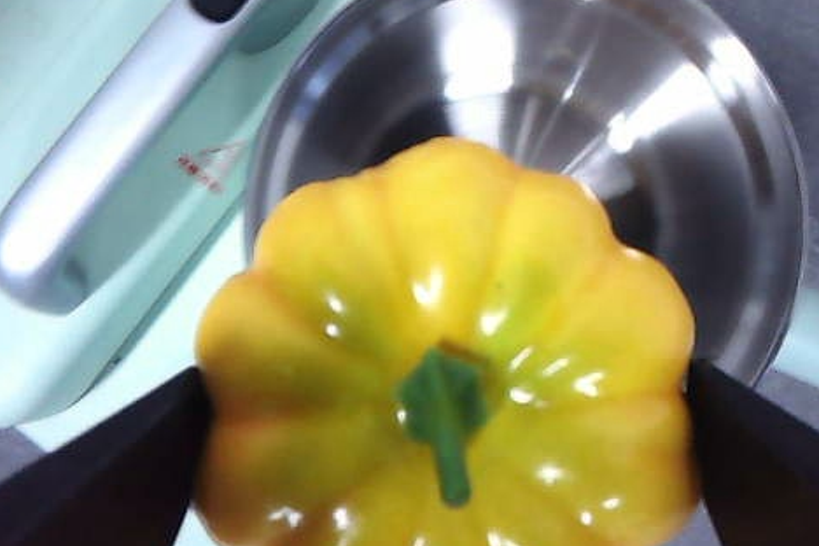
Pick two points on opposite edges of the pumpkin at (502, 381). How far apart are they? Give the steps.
Actual span: about 6.6 cm
Edge pixels: (207, 381), (681, 381)
Apparent span = 681 - 207 = 474 px
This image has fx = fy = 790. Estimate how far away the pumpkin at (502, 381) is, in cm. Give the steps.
Distance from the camera = focal length * actual span / apparent span = 790 * 6.6 / 474 = 11.0 cm
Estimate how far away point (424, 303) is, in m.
0.108
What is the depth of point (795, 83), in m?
0.367
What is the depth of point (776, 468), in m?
0.091
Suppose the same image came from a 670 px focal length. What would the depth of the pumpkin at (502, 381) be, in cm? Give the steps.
Distance from the camera = focal length * actual span / apparent span = 670 * 6.6 / 474 = 9.3 cm
